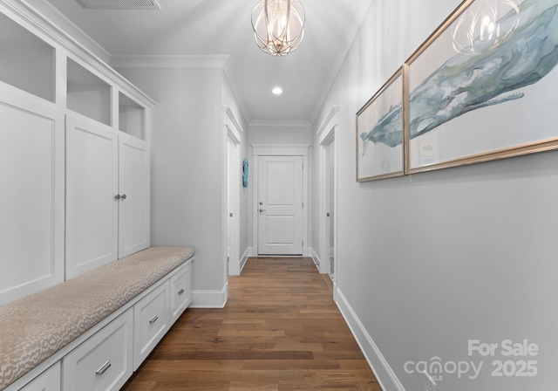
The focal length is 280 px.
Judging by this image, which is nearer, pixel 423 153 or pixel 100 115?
pixel 423 153

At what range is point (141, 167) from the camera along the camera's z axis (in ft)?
8.71

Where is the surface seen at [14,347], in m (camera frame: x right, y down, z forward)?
(-0.94, 0.54, 0.98)

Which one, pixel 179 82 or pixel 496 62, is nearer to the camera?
pixel 496 62

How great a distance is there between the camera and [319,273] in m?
4.14

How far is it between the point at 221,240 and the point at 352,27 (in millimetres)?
2280

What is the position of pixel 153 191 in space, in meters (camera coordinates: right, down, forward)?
(-1.31, -0.04, 2.86)

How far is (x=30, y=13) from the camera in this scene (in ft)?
4.75

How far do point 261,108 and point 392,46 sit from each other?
302cm

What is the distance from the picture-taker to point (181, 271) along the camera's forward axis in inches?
102

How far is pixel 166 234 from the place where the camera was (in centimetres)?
286

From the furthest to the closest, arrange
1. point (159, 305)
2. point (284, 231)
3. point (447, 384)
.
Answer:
point (284, 231) > point (159, 305) > point (447, 384)

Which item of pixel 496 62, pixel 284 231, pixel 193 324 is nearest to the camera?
pixel 496 62

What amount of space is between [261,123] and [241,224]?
6.49 ft

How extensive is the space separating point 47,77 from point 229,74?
1.81 metres

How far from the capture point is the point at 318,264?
4.37 m

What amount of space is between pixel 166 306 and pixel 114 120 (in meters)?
1.56

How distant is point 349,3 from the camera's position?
6.52ft

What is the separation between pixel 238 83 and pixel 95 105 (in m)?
1.66

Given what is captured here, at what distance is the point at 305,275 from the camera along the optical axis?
4043 mm

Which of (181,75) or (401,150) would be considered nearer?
(401,150)

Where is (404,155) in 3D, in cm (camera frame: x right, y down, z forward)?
(65, -21, 143)

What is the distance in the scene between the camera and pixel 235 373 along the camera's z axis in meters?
1.85
